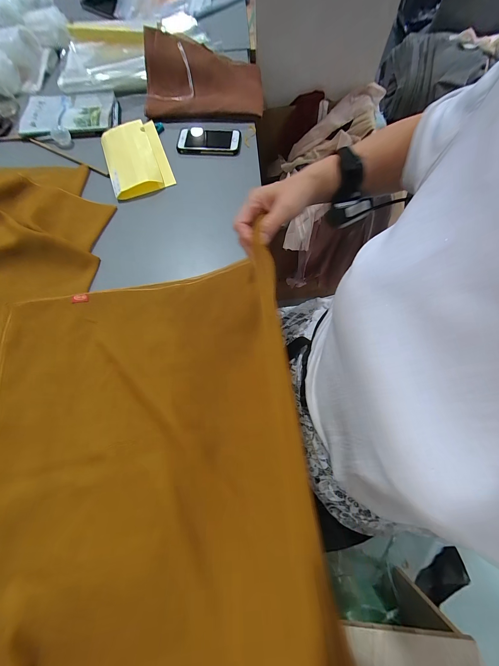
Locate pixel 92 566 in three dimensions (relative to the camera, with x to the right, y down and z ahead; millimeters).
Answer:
(-203, 301, 331)

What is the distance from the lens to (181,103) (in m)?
0.578

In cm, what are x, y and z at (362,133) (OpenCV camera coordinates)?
(34.9, -61.4, 79.0)

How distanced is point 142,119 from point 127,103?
49 millimetres

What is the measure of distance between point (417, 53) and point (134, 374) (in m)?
1.632

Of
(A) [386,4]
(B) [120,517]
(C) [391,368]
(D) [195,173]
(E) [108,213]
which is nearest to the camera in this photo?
(C) [391,368]

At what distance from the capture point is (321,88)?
758 millimetres

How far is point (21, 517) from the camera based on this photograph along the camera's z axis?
34.5 centimetres

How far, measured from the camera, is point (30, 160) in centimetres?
59.9

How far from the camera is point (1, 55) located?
57.2cm

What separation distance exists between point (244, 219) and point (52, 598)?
533mm

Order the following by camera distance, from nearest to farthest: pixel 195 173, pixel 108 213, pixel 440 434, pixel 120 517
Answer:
pixel 440 434
pixel 120 517
pixel 108 213
pixel 195 173

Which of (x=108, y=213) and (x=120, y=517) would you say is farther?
(x=108, y=213)

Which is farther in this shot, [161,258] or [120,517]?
[161,258]

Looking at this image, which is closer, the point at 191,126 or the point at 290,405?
the point at 290,405

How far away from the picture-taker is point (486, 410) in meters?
0.160

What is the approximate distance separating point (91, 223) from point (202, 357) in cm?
34.5

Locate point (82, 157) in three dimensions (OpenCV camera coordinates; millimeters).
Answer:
(-379, -398, 581)

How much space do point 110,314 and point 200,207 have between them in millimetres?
346

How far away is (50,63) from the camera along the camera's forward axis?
2.147 feet

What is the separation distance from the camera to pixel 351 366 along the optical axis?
254mm

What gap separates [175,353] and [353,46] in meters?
0.922

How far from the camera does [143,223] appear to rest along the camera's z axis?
22.70 inches
